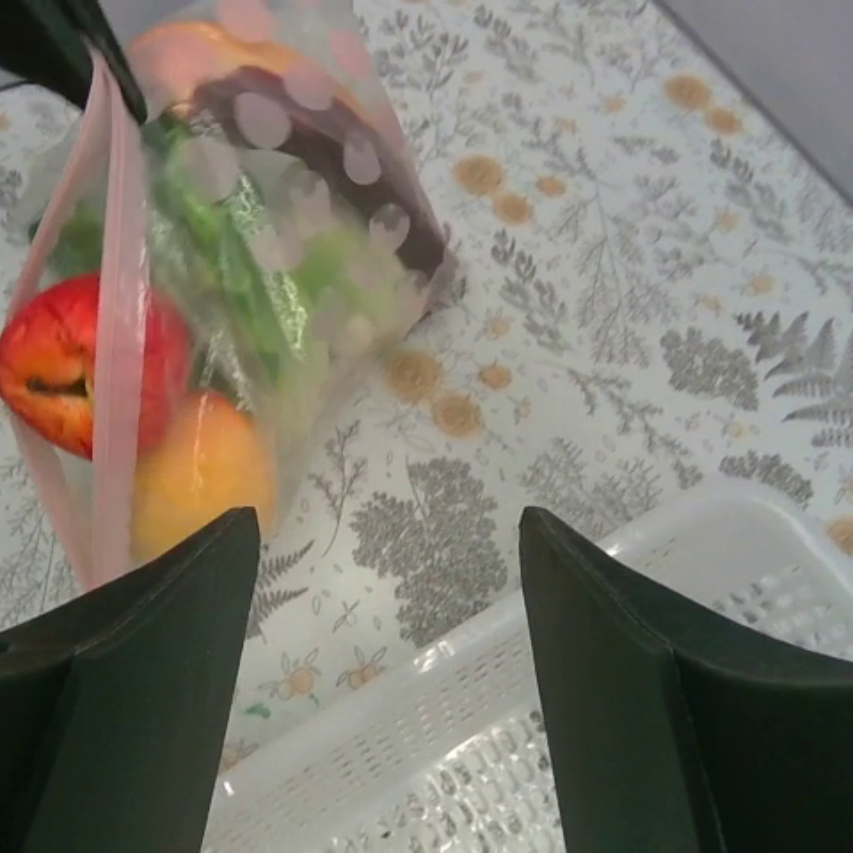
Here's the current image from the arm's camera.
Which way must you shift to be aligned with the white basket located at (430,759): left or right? right
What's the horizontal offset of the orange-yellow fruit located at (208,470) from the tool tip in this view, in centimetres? 7.0 to the left
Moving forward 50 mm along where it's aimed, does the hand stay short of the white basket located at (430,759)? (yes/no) No.
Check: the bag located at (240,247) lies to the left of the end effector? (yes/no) Yes.
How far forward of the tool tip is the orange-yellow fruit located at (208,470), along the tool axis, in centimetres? 8.1
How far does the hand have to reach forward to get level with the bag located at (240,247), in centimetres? 15.4
